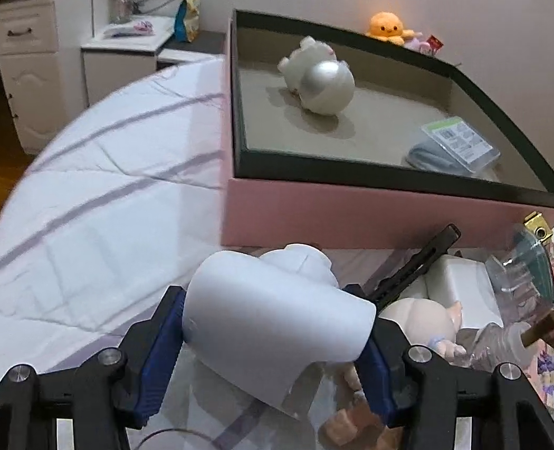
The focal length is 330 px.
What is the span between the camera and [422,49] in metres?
1.112

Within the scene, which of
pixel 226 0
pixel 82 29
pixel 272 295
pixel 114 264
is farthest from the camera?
pixel 226 0

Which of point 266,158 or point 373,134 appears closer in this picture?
point 266,158

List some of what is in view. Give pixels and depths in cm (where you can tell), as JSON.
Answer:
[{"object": "clear packet", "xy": [454, 144]}, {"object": "pink box", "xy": [374, 218], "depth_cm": 16.1}, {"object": "doll", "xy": [417, 326], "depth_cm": 12.0}]

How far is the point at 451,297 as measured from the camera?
153 mm

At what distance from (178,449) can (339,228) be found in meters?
0.126

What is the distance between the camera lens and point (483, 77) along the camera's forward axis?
1.285m

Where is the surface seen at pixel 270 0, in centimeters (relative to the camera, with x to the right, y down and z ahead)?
(-1.6, -91.4, 110.3)

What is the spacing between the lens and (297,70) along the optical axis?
24.4cm

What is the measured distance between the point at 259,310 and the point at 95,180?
5.39 inches

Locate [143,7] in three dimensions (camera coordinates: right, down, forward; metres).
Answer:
(-0.564, -0.929, 1.080)

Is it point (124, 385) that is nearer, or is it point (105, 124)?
point (124, 385)

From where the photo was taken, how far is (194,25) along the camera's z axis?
3.494 ft

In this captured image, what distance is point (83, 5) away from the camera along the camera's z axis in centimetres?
77.4

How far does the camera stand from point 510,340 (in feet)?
0.344

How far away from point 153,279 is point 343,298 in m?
0.090

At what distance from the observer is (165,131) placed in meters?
0.209

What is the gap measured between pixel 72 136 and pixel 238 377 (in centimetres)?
19.4
